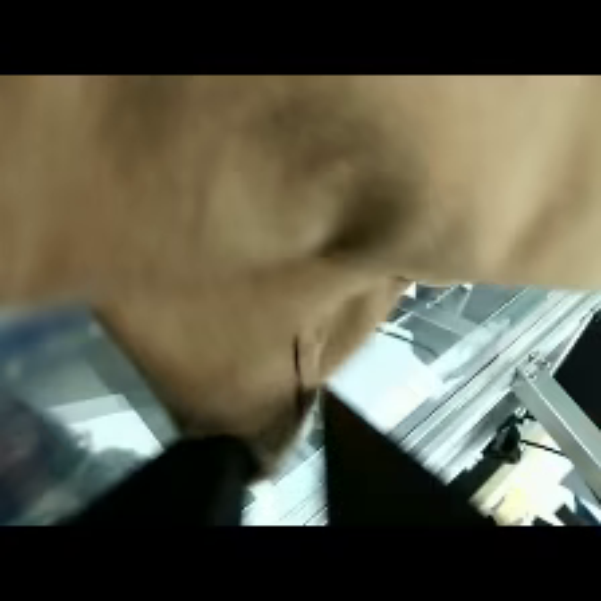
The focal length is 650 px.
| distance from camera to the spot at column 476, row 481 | 713 millimeters. |
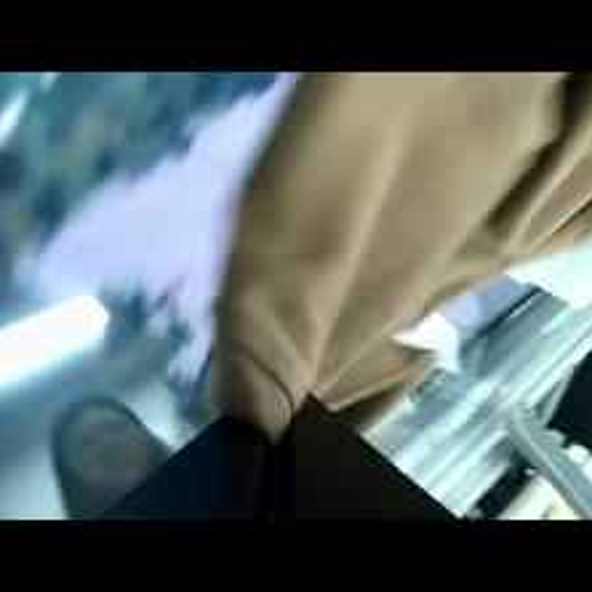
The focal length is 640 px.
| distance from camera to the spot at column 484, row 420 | 607 millimeters. |
